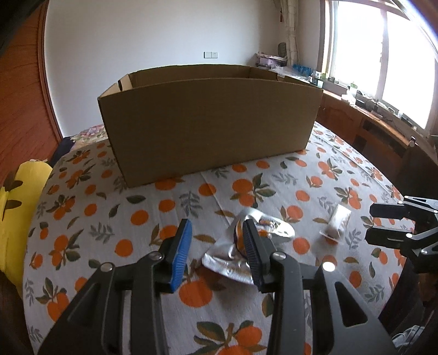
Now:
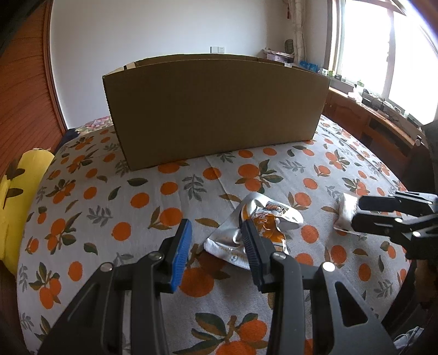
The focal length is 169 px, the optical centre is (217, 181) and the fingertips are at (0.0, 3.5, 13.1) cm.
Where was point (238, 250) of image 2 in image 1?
[234, 264]
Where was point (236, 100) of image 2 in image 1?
[229, 118]
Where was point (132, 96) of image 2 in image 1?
[127, 118]
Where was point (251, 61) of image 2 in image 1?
[244, 78]
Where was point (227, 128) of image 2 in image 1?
[220, 145]
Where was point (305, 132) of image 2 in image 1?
[298, 143]
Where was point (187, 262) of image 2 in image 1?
[187, 276]
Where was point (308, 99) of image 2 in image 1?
[301, 111]
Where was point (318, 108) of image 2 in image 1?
[311, 119]
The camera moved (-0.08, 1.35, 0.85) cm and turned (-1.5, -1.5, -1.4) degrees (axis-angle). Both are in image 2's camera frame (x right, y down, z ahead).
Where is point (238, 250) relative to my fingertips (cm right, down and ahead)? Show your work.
Match in image 1: (234, 264)
Lens distortion: small
Corrected for the turn = (234, 264) rotated by (1.5, 1.5, 1.4) degrees = (236, 259)
Shift in y = 259 − 250 = 9 px, too small to triangulate
Depth by eye ≈ 12.1 cm
Right of the camera ≈ 1.6 cm
Down from the camera ≈ 5.3 cm
From the fingertips = (right, down, depth) − fingertips = (1.6, 5.3, 12.1) − (0.0, 3.5, 13.1) = (1.6, 1.8, -1.0) cm
Between the fingers? maybe
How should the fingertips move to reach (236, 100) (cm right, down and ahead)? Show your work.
Match in image 1: (229, 118)
Lens distortion: too large to triangulate
Depth by eye ≈ 17.0 cm
Right of the camera ≈ 2.0 cm
Down from the camera ≈ -8.9 cm
From the fingertips = (right, down, depth) − fingertips = (2.0, -8.9, 17.0) − (0.0, 3.5, 13.1) = (2.0, -12.4, 3.9) cm
Between the fingers? no
